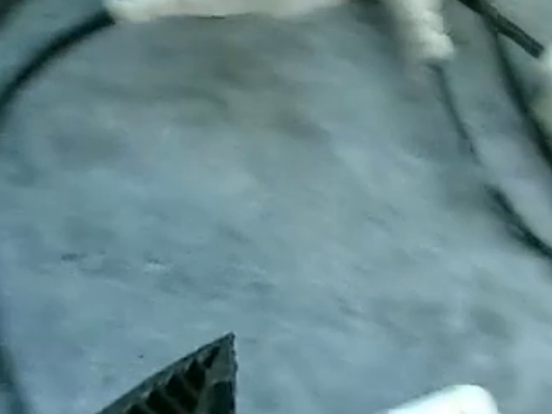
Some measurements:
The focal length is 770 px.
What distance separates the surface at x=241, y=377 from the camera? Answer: 198 mm
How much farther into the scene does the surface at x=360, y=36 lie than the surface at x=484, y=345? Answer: 40 mm
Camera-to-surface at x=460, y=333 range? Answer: 217 mm
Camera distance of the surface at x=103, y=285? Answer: 202 mm
